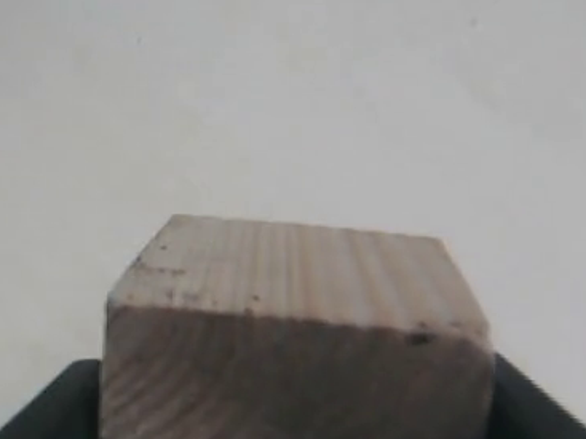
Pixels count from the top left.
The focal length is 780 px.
Input: Please tell me the depth of the surface at x=521, y=193 as seen from the camera. [cm]
Output: 28.2 cm, roughly.
Input: I want to know how far the surface at x=27, y=190 is from the surface at x=521, y=193. [cm]
Output: Close to 16.9 cm.
Input: From where this photo was taken, how far away is the surface at x=422, y=141? [cm]
Output: Maybe 27.3 cm.
